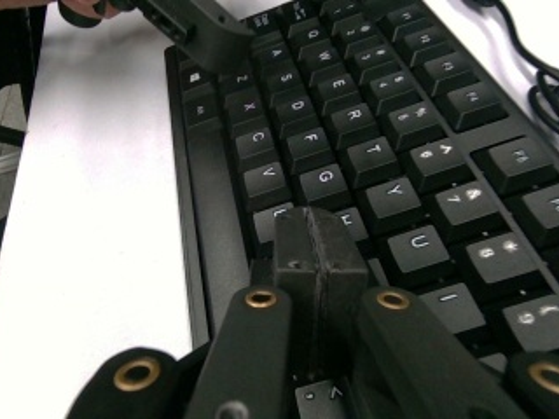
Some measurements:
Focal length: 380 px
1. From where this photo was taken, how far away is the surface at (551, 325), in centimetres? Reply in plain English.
The surface at (551, 325) has a depth from the camera of 9.5 cm.
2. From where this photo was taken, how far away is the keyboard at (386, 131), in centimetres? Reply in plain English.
The keyboard at (386, 131) has a depth from the camera of 14.3 cm.
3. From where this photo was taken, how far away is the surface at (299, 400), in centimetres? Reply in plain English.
The surface at (299, 400) has a depth from the camera of 9.6 cm.
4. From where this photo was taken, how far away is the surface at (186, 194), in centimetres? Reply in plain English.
The surface at (186, 194) has a depth from the camera of 14.9 cm.
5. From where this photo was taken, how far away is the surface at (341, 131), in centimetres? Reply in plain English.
The surface at (341, 131) has a depth from the camera of 14.3 cm.
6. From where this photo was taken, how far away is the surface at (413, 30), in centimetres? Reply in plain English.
The surface at (413, 30) has a depth from the camera of 16.7 cm.
